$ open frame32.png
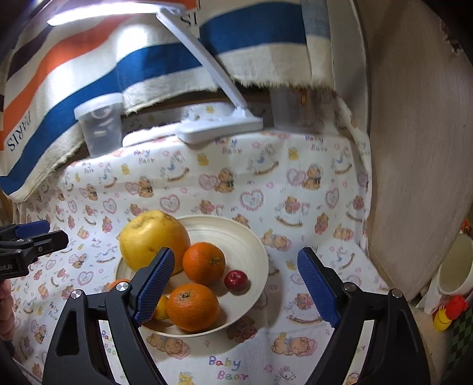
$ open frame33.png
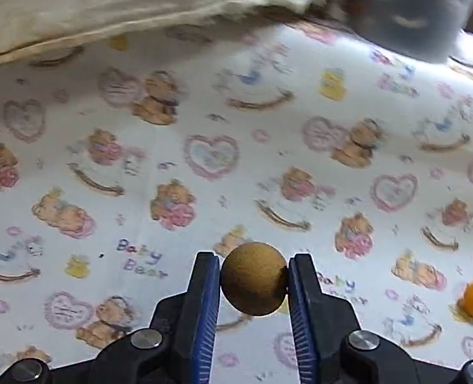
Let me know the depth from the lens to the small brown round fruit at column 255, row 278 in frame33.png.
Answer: 120 millimeters
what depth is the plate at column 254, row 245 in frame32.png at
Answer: 231 millimeters
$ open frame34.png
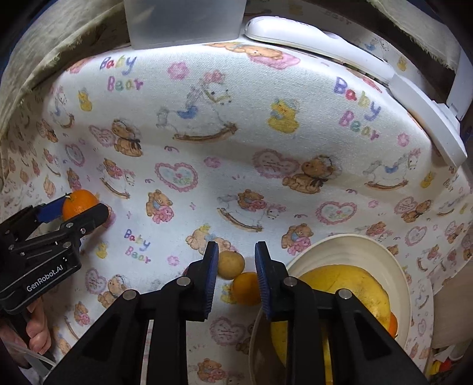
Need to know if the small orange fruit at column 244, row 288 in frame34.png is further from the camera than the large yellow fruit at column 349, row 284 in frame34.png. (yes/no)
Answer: yes
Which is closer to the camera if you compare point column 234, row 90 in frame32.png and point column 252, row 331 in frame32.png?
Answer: point column 252, row 331 in frame32.png
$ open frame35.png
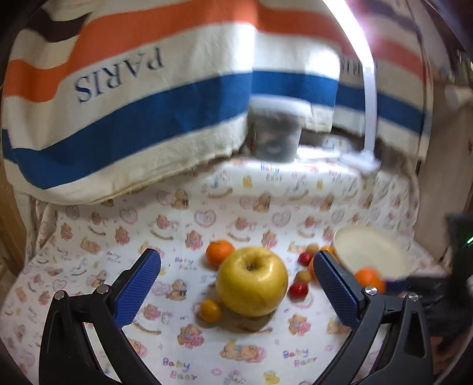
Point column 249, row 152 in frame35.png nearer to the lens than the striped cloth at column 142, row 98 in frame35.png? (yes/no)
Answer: no
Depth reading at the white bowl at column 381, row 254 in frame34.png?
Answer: 145 millimeters
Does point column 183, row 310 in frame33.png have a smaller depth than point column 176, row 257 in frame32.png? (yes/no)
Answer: yes
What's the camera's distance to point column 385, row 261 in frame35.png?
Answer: 257 millimeters
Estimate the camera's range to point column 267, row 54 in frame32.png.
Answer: 159 millimeters
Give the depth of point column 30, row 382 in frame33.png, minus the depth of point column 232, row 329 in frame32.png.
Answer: -82 millimeters
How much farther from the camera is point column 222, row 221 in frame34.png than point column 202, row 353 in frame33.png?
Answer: 76 millimeters
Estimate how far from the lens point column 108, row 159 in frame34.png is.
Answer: 131 millimeters
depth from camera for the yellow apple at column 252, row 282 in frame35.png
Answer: 165 millimeters
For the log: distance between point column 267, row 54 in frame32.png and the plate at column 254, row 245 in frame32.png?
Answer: 239 millimeters
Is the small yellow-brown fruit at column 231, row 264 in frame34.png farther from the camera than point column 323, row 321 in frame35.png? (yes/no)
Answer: no
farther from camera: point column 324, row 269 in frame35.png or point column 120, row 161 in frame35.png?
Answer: point column 120, row 161 in frame35.png
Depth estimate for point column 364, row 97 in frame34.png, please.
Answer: 64 millimeters
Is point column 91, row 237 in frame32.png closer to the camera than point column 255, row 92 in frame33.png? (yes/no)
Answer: no
